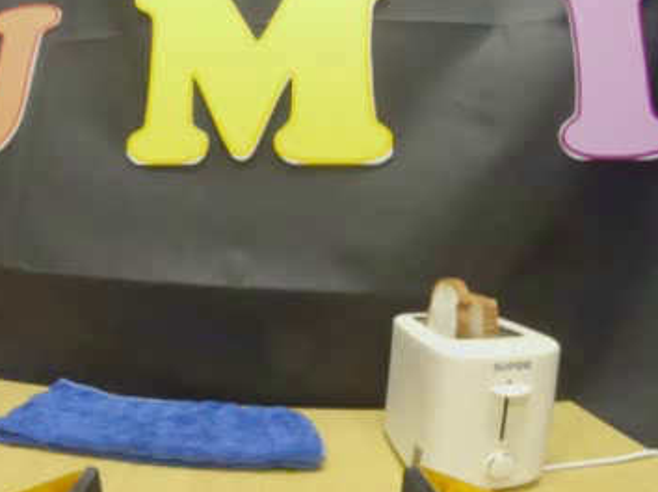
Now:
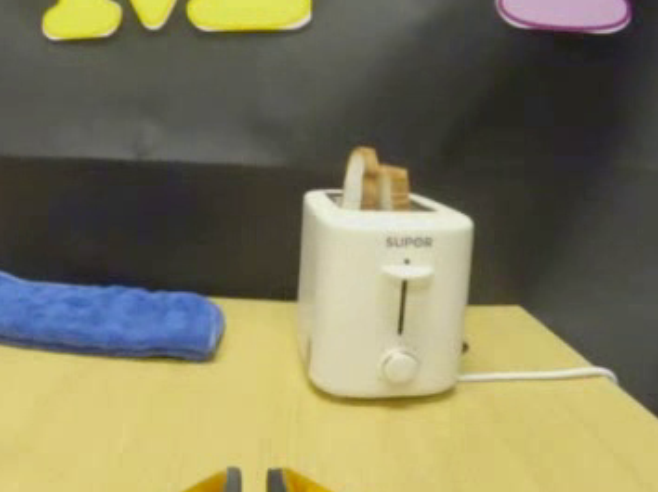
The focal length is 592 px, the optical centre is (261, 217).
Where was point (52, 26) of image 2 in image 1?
[138, 151]
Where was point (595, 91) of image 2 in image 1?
[640, 209]
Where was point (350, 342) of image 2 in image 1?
[459, 449]
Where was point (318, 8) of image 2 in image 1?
[399, 144]
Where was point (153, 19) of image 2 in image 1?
[240, 150]
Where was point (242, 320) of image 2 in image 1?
[334, 429]
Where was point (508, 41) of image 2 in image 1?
[568, 171]
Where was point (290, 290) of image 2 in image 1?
[376, 400]
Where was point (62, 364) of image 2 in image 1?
[187, 480]
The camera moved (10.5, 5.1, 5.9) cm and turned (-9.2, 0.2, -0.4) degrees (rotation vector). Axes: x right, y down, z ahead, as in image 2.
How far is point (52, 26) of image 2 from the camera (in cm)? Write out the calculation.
In image 1: (138, 151)
Lens distortion: too large to triangulate
Depth ≈ 70.4 cm
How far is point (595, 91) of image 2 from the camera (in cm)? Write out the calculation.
In image 1: (640, 209)
Lens distortion: too large to triangulate
Depth ≈ 56.5 cm
